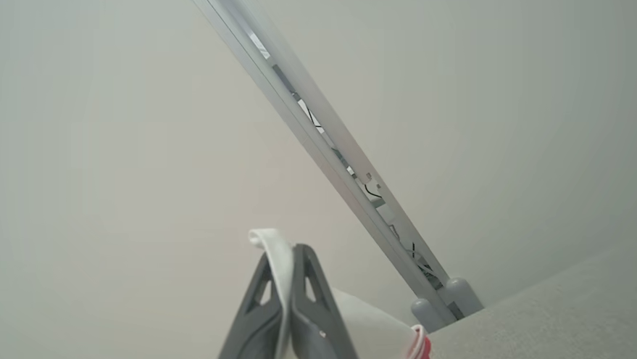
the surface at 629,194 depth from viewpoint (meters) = 0.593
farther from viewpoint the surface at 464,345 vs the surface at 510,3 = surface at 510,3
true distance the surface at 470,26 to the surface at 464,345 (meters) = 0.431
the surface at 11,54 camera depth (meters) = 0.602
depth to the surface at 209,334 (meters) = 0.716
